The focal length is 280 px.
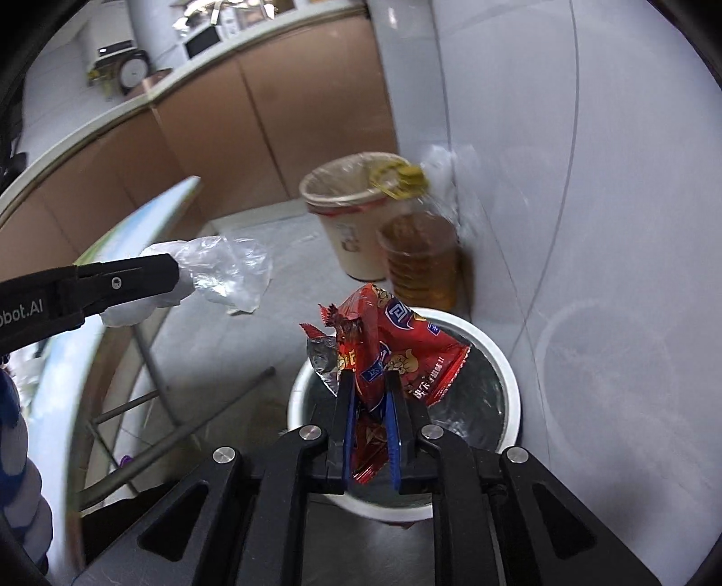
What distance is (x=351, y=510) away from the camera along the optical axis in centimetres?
21.1

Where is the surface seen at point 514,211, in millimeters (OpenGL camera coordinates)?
(161, 105, -262)

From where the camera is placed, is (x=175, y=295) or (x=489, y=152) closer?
(x=175, y=295)

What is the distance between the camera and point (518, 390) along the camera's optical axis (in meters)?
0.253

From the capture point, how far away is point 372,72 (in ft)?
2.044

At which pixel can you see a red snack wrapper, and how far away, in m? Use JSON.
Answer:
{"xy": [397, 333], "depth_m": 0.127}

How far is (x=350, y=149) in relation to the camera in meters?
0.850

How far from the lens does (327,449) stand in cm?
7.2

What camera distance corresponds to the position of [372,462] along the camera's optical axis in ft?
0.393

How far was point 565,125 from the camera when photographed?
0.387 feet

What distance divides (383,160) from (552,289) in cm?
62.8

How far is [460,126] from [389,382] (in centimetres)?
56.0

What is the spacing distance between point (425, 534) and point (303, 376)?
0.362 m

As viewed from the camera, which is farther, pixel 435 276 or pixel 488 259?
pixel 435 276

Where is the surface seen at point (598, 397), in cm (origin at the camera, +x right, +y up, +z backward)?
(13.9, -5.5, -11.8)

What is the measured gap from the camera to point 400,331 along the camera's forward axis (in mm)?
127

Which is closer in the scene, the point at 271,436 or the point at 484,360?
the point at 484,360
